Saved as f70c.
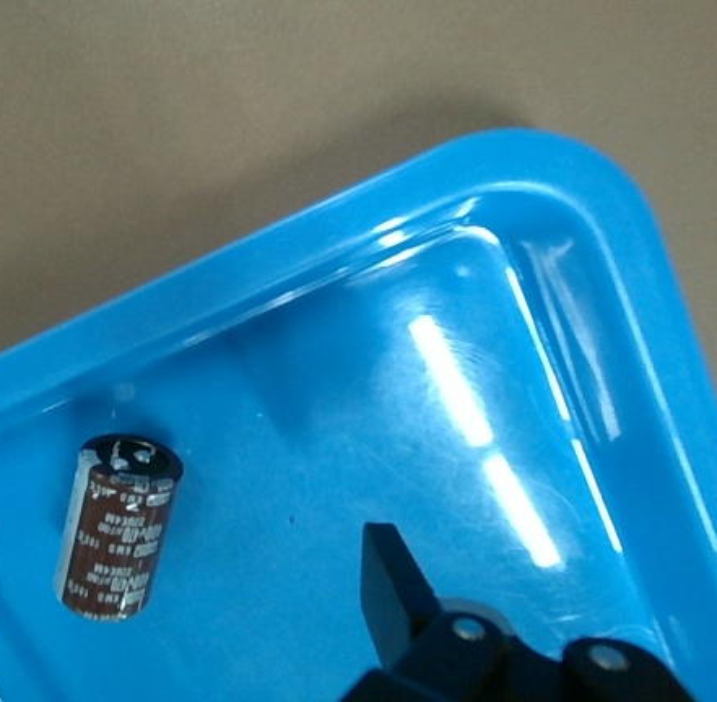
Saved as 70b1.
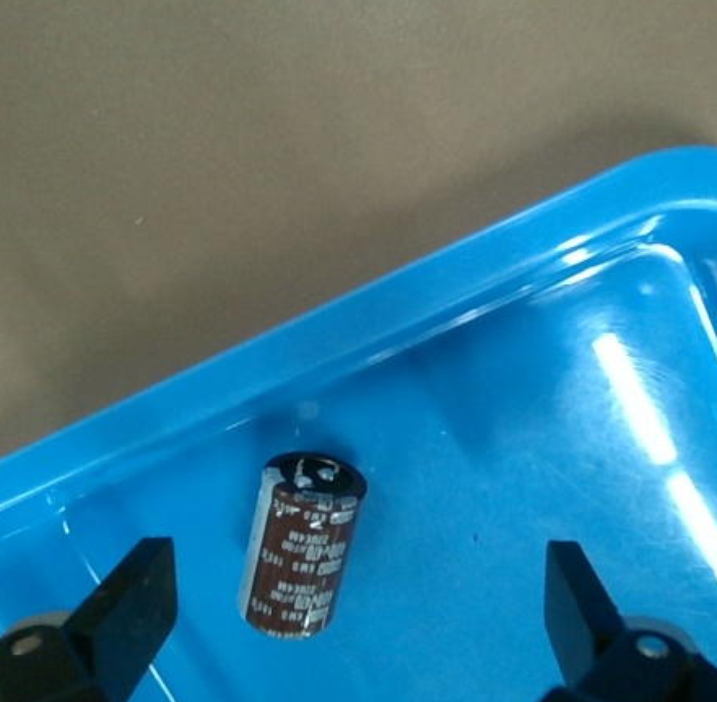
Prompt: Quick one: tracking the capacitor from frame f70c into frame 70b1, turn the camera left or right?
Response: right

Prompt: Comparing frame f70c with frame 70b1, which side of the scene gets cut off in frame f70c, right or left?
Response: left

